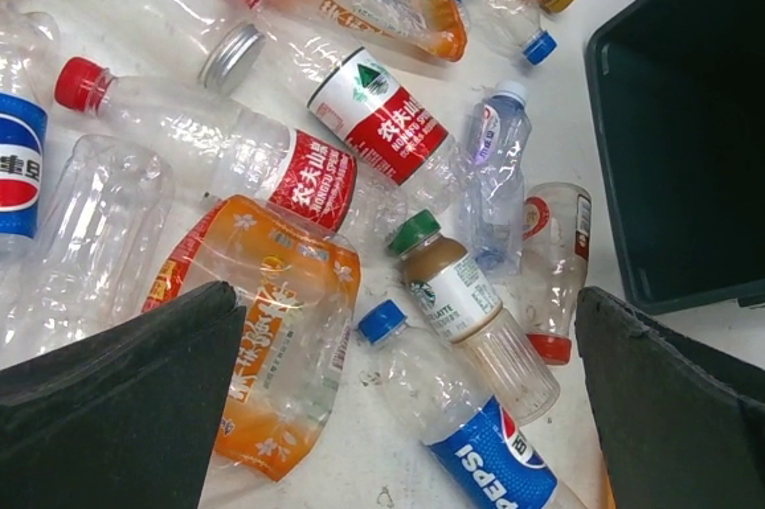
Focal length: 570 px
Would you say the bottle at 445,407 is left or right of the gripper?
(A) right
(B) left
A
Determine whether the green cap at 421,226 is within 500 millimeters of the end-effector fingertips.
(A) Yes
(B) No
A
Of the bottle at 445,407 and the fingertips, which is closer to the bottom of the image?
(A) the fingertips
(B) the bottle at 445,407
B
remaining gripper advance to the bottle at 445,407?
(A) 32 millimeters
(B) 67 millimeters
B
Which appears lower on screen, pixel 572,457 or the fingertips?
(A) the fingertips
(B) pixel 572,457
B
